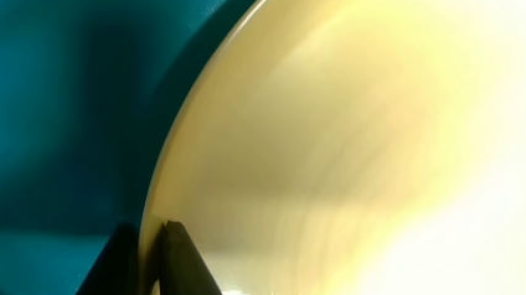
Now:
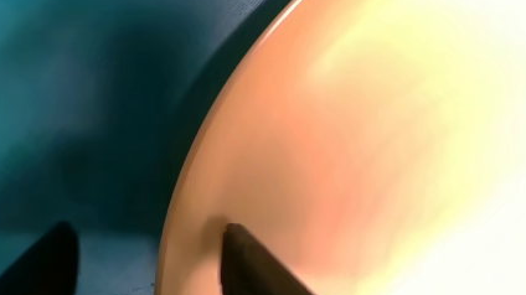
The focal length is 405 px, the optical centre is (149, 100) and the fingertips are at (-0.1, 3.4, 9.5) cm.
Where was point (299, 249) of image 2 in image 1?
[271, 236]
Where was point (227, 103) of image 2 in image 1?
[204, 89]
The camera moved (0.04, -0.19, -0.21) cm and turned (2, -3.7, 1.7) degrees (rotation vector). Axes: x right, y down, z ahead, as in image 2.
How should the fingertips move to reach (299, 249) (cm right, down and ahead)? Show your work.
In image 1: (271, 236)
Lens distortion: small
Without the rotation = (271, 236) rotated by (-2, 3.7, -1.7) degrees = (306, 251)
Shift in x = 306 - 299 = 7 px, too small to triangulate
Estimated depth ≈ 9.8 cm
Right of the camera = (x - centre x) * depth / focal length = (299 - 149) * 9.8 / 405 = 3.6 cm
Down from the camera = (y - centre y) * depth / focal length = (249 - 100) * 9.8 / 405 = 3.6 cm
Offset = (right, down, depth) - fingertips = (3.6, 3.6, 9.8) - (-0.1, 3.4, 9.5) = (3.7, 0.2, 0.3) cm
Between the fingers? maybe
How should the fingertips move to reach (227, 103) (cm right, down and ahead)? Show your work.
In image 1: (204, 89)
Lens distortion: small
Without the rotation = (204, 89) rotated by (-2, 3.7, -1.7) degrees = (231, 101)
Shift in x = 231 - 227 = 4 px, too small to triangulate
Estimated depth ≈ 9.2 cm
Right of the camera = (x - centre x) * depth / focal length = (227 - 149) * 9.2 / 405 = 1.8 cm
Down from the camera = (y - centre y) * depth / focal length = (103 - 100) * 9.2 / 405 = 0.1 cm
Offset = (right, down, depth) - fingertips = (1.8, 0.1, 9.2) - (-0.1, 3.4, 9.5) = (1.9, -3.3, -0.3) cm
Between the fingers? no
